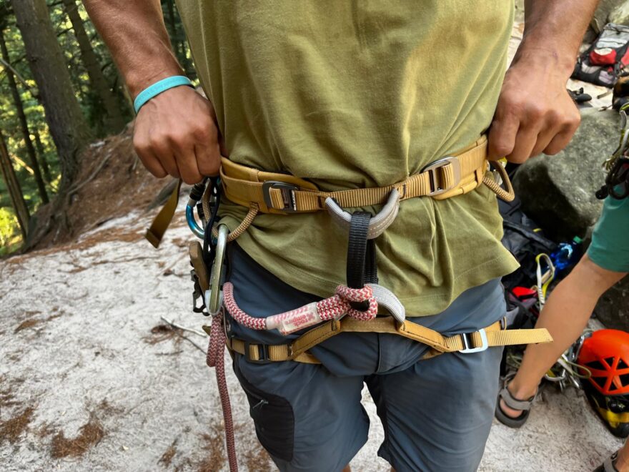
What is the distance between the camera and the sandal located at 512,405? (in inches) 51.5 in
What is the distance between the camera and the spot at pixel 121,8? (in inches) 26.6 in
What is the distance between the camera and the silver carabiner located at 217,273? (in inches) 27.1 in
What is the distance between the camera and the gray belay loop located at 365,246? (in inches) 23.5 in
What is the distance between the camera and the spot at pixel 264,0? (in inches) 22.4 in
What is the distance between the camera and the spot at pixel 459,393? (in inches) 27.9 in
